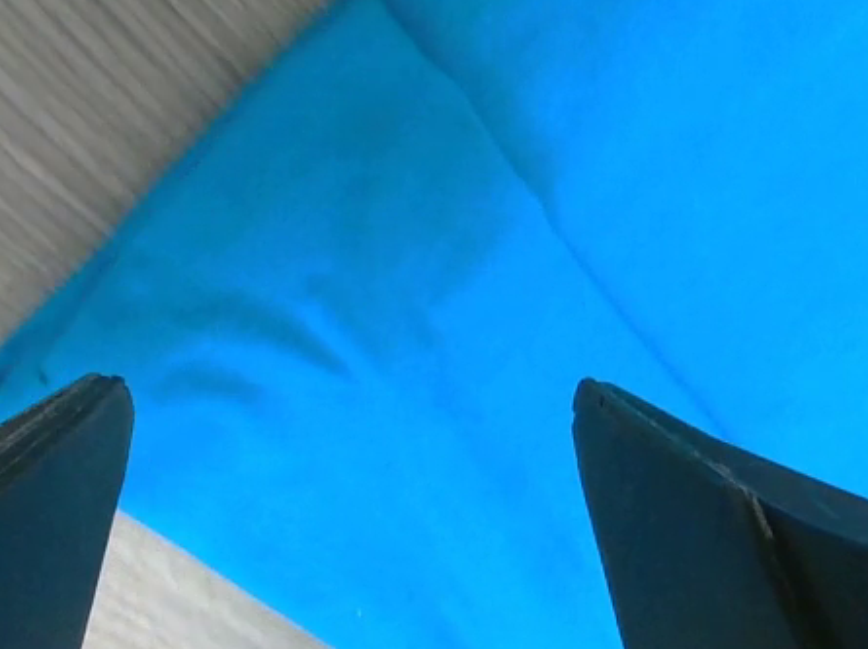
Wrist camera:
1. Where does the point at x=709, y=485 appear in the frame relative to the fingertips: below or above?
below
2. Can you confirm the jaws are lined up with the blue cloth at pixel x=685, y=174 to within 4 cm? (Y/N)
N
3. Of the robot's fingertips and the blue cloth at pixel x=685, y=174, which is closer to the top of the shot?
the blue cloth at pixel x=685, y=174
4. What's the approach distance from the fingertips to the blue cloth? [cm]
about 8 cm
